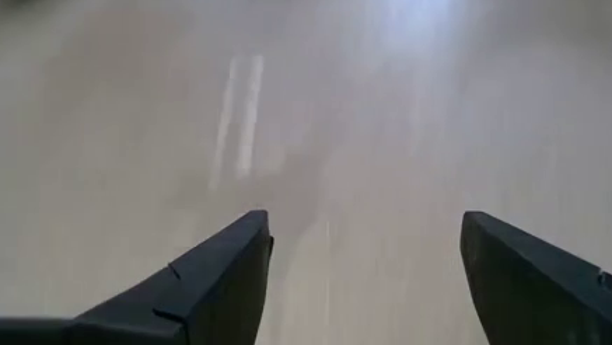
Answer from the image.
Give the depth of the surface at (594, 223) relative to the camera. Reply in plain English.
Answer: Estimated at 0.218 m.
Depth check: which is nearer the camera, the surface at (446, 319) or the surface at (405, 44)? Reply in plain English.
Answer: Going with the surface at (446, 319).
Quick one: the surface at (136, 49) or the surface at (423, 223), which is farther out from the camera? Reply in plain English.
Answer: The surface at (136, 49) lies farther out.
depth of the surface at (332, 126)
Reply in plain English.
Answer: 0.270 m from the camera.
the depth at the surface at (346, 70)? Reply in plain English.
Answer: Somewhere near 0.296 m.
From the surface at (594, 223), how far is the surface at (405, 44)? Reply in plain English.
Answer: They're about 0.159 m apart.
Determine the distance from the surface at (136, 49) to the surface at (332, 126). Reply in plain English.
Answer: That's roughly 0.166 m.
